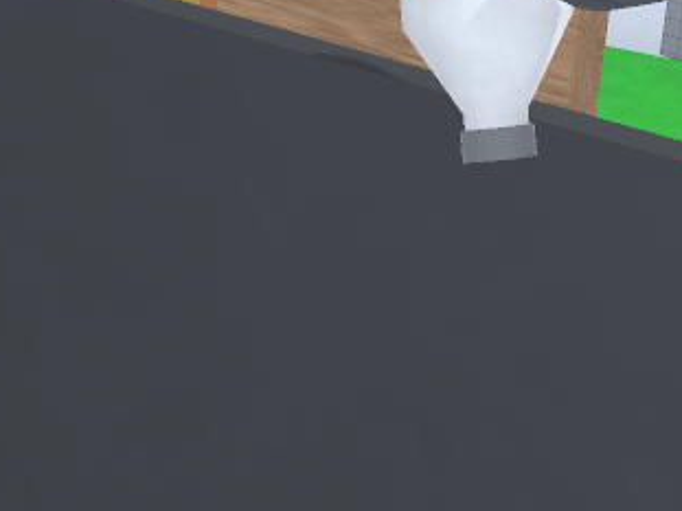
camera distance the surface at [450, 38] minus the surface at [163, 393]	-286 mm
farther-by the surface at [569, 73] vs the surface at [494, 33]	1108 mm
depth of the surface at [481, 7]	743 mm
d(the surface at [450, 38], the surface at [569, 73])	1121 mm
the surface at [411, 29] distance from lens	764 mm
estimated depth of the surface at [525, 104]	771 mm
